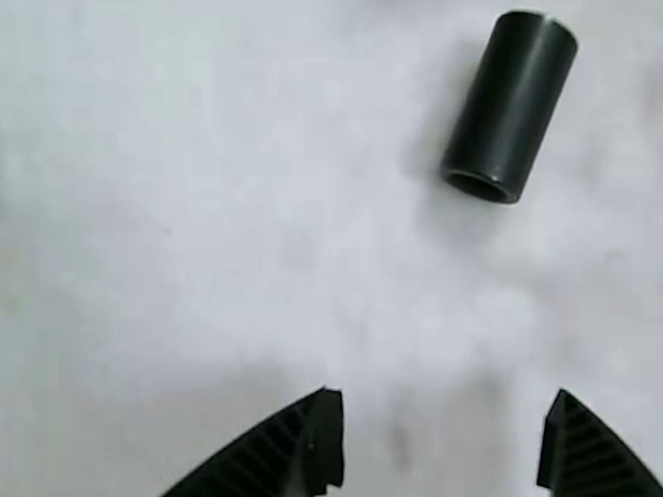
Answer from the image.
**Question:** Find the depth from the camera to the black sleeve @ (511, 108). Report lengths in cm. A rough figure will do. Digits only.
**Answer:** 13

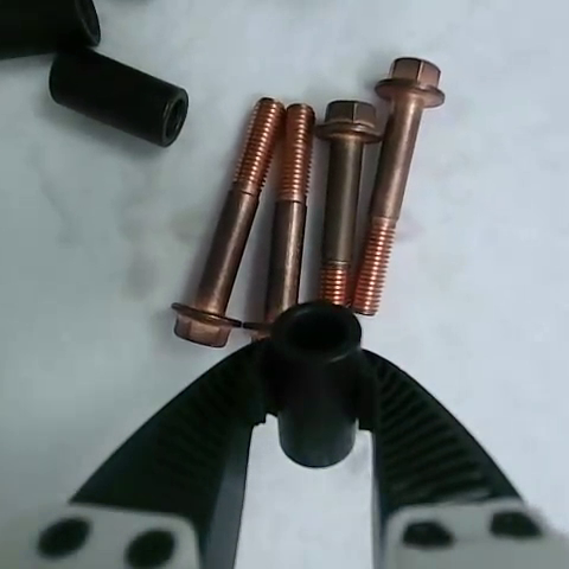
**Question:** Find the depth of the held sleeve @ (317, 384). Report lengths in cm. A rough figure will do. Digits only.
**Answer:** 12

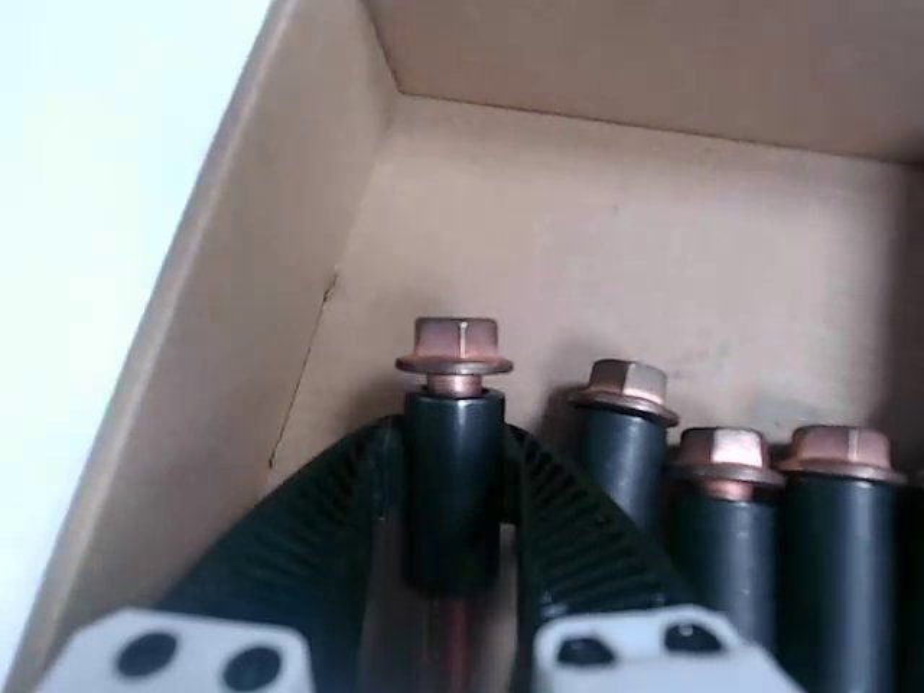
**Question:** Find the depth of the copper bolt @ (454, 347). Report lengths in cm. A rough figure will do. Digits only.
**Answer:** 12

